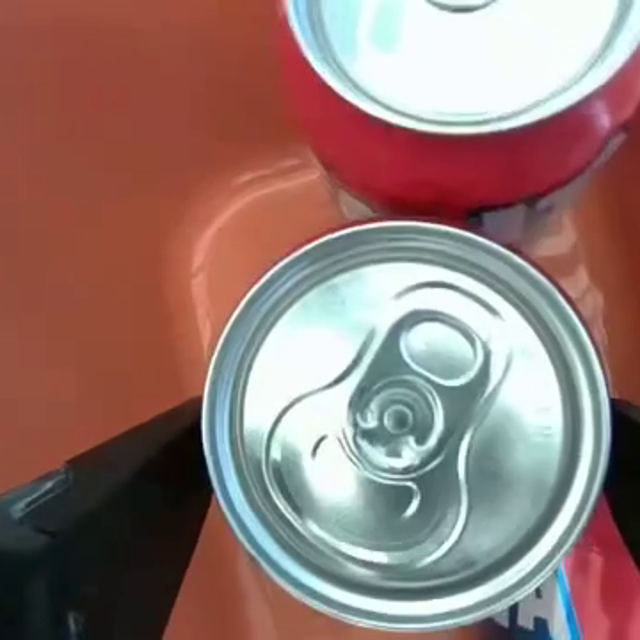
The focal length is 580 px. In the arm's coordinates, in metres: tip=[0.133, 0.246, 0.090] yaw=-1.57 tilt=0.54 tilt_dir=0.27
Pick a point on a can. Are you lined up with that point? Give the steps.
Can: pixel (408, 418)
Spot straight below the gripper: (388, 426)
Error right in the picture ≈ 0.005 m
Error up in the picture ≈ 0.001 m
Picture right, in the arm's axes = (cos(yaw), sin(yaw)) = (cos(-1.57), sin(-1.57)) = (0.001, -1.000)
Picture up, in the arm's axes = (-sin(yaw), cos(yaw)) = (1.000, 0.001)
Move = error right · picture right + error up · picture up = 0.005 · (0.001, -1.000) + 0.001 · (1.000, 0.001) = (0.001, -0.005) m
Goal = tip + move = (0.133, 0.246) + (0.001, -0.005) = (0.134, 0.241) m
Distance to move = √(0.001² + (-0.005)²) = 0.005 m
Lined up (within 0.02 m)? 0.005 < 0.02, so yes
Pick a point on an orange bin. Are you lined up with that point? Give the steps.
Orange bin: pixel (0, 160)
Spot straight below the gripper: (388, 426)
Error right in the picture ≈ -0.092 m
Error up in the picture ≈ 0.062 m
Picture right, in the arm's axes = (cos(yaw), sin(yaw)) = (cos(-1.57), sin(-1.57)) = (0.001, -1.000)
Picture up, in the arm's axes = (-sin(yaw), cos(yaw)) = (1.000, 0.001)
Move = error right · picture right + error up · picture up = -0.092 · (0.001, -1.000) + 0.062 · (1.000, 0.001) = (0.062, 0.092) m
Goal = tip + move = (0.133, 0.246) + (0.062, 0.092) = (0.195, 0.338) m
Distance to move = √(0.062² + 0.092²) = 0.111 m
Lined up (within 0.02 m)? 0.111 ≥ 0.02, so no
